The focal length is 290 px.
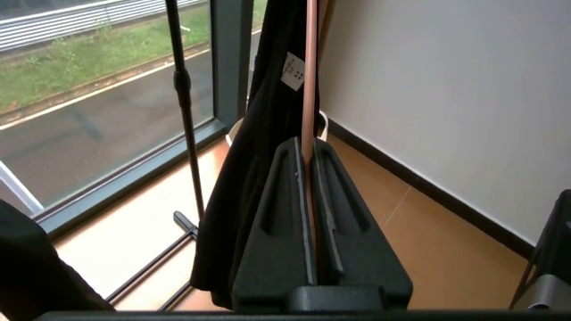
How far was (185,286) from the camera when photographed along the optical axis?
41.73 inches

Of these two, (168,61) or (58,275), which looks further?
(168,61)

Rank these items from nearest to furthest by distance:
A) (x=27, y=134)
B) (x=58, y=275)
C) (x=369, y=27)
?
(x=58, y=275)
(x=27, y=134)
(x=369, y=27)

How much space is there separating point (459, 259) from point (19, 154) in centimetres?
179.3

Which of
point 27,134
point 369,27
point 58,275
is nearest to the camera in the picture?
point 58,275

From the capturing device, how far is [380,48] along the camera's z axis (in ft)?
4.560

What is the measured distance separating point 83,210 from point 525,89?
5.797 feet

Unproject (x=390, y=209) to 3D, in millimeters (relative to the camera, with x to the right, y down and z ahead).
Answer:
(539, 239, 1428)

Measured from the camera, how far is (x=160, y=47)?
1.150 meters

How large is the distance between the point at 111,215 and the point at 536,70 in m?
1.726

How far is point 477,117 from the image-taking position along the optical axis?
3.946ft

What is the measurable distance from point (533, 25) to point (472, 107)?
0.338m

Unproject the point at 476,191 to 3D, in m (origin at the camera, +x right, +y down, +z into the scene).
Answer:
(0.915, 0.143, 1.338)

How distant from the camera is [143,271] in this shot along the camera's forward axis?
42.22 inches

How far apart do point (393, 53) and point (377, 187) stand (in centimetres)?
67.1

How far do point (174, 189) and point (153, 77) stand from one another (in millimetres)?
506

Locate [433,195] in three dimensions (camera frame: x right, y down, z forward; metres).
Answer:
(0.790, 0.182, 1.496)

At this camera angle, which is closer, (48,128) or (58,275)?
(58,275)

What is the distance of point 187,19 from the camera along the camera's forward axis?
116.1cm

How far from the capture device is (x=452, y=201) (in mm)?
1433

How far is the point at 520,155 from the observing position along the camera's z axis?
115.2cm

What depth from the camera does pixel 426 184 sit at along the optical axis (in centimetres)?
150.1

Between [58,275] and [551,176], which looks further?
[551,176]
